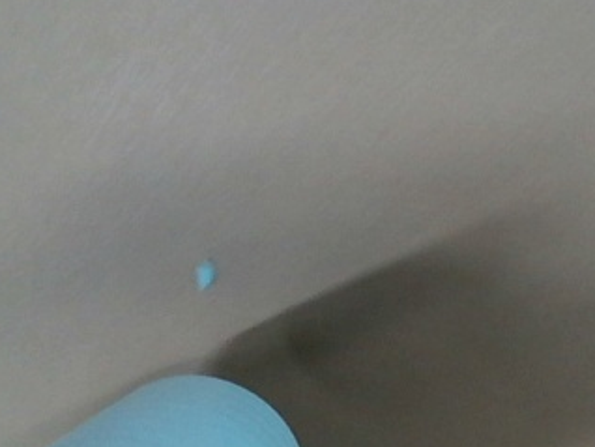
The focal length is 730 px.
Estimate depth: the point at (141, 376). 8.3 in.
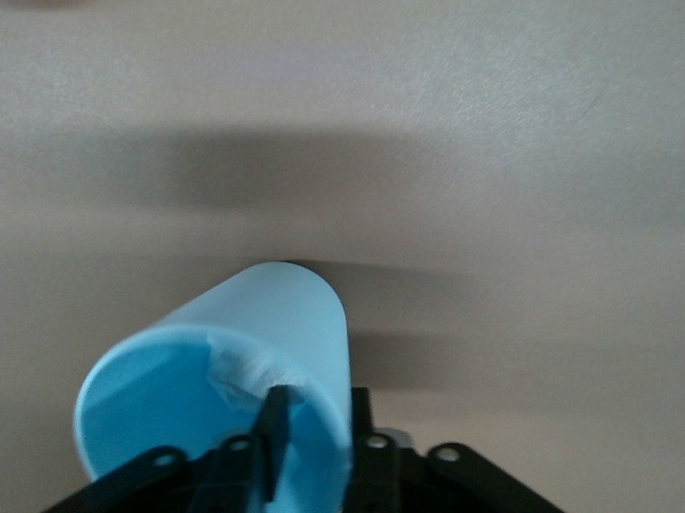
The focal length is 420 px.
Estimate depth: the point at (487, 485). 3.8 in.
